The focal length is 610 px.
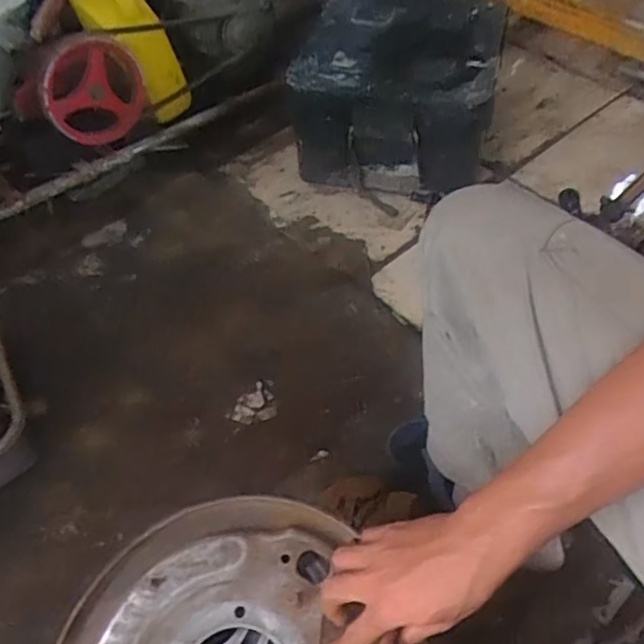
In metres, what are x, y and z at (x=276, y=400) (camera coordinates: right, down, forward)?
(-0.072, 0.123, 0.954)

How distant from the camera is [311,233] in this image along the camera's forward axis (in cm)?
115.2

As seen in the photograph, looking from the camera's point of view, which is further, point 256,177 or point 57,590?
point 256,177

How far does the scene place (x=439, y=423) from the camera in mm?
673

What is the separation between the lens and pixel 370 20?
1.09 metres

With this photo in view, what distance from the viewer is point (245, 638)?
0.52m

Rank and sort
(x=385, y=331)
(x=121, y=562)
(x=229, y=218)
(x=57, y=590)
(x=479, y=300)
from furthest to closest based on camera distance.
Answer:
(x=229, y=218) → (x=385, y=331) → (x=57, y=590) → (x=121, y=562) → (x=479, y=300)

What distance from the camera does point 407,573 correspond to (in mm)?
436

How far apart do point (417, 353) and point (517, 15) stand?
0.76 metres

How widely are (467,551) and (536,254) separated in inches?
8.54

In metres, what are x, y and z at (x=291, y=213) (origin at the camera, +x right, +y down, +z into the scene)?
(-0.060, -0.211, 1.182)

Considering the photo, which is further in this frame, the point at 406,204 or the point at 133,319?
the point at 406,204

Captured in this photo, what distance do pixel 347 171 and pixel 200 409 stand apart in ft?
1.83

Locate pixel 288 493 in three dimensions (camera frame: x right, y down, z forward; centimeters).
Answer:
(-4.8, 24.2, 86.8)

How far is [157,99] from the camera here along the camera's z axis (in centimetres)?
112.7

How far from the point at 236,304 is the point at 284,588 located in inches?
23.90

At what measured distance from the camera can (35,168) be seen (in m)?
1.16

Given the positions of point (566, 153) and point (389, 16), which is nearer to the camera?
point (389, 16)

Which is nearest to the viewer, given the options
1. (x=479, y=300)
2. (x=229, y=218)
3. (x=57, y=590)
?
(x=479, y=300)

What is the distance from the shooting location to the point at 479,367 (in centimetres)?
51.9

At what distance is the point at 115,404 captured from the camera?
953 mm

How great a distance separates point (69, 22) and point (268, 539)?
977 millimetres

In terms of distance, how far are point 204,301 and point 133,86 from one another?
0.40 m
